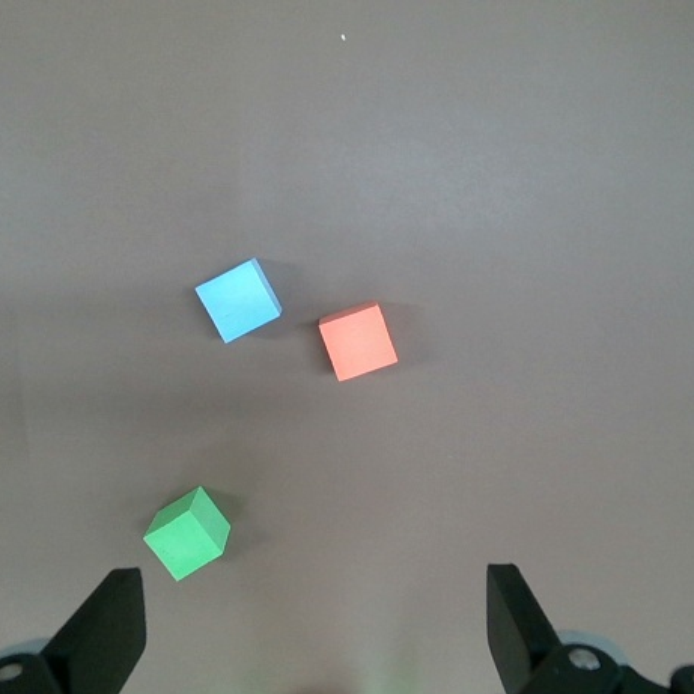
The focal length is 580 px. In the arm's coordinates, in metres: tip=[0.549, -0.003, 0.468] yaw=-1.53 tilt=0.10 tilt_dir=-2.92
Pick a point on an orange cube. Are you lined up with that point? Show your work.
Orange cube: pixel (356, 334)
Going straight down, the gripper lands at: (331, 336)
Error right in the picture ≈ 0.024 m
Error up in the picture ≈ 0.001 m
Picture right, in the arm's axes = (cos(yaw), sin(yaw)) = (cos(-1.53), sin(-1.53)) = (0.041, -0.999)
Picture up, in the arm's axes = (-sin(yaw), cos(yaw)) = (0.999, 0.041)
Move = error right * picture right + error up * picture up = 0.024 * (0.041, -0.999) + 0.001 * (0.999, 0.041) = (0.002, -0.024) m
Target = tip + move = (0.549, -0.003) + (0.002, -0.024) = (0.551, -0.027) m
Length of the move = sqrt(0.002^2 + (-0.024)^2) = 0.024 m
Lined up (within 0.02 m)? 0.024 >= 0.02, so no
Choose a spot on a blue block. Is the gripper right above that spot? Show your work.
Blue block: pixel (238, 300)
Going straight down, the gripper lands at: (331, 336)
Error right in the picture ≈ -0.088 m
Error up in the picture ≈ 0.037 m
Picture right, in the arm's axes = (cos(yaw), sin(yaw)) = (cos(-1.53), sin(-1.53)) = (0.041, -0.999)
Picture up, in the arm's axes = (-sin(yaw), cos(yaw)) = (0.999, 0.041)
Move = error right * picture right + error up * picture up = -0.088 * (0.041, -0.999) + 0.037 * (0.999, 0.041) = (0.033, 0.089) m
Target = tip + move = (0.549, -0.003) + (0.033, 0.089) = (0.582, 0.086) m
Length of the move = sqrt(0.033^2 + 0.089^2) = 0.095 m
Lined up (within 0.02 m)? 0.095 >= 0.02, so no
